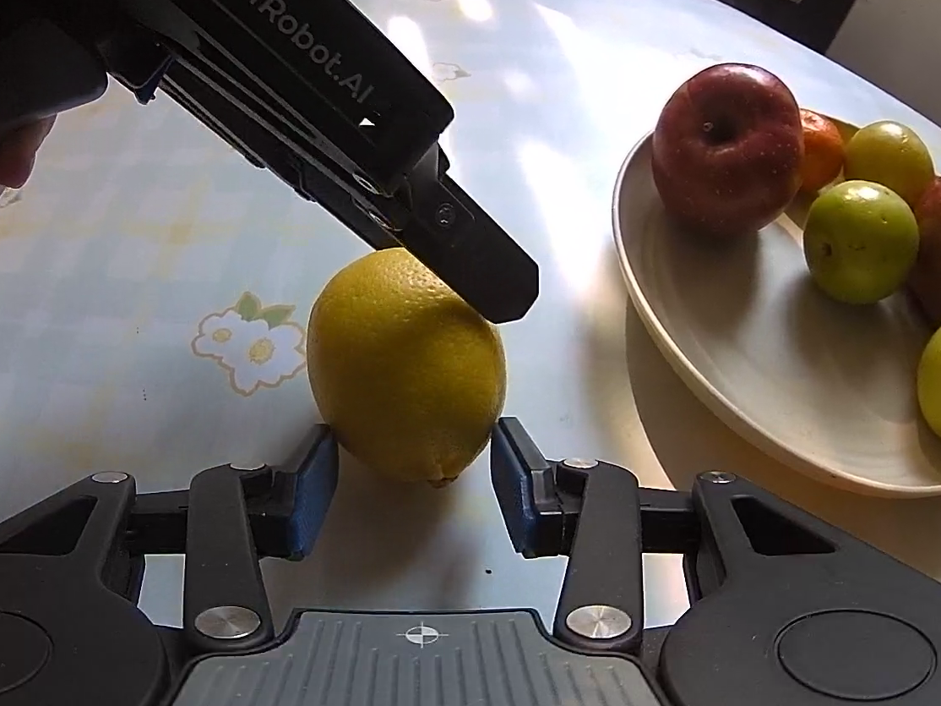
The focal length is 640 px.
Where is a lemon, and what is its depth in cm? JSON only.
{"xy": [403, 360], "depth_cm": 13.0}
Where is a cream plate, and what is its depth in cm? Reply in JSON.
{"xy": [812, 375], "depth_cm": 18.8}
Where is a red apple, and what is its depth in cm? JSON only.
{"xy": [727, 146], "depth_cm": 19.8}
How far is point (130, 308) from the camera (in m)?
0.23
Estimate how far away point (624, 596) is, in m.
0.06
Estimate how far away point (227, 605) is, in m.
0.06
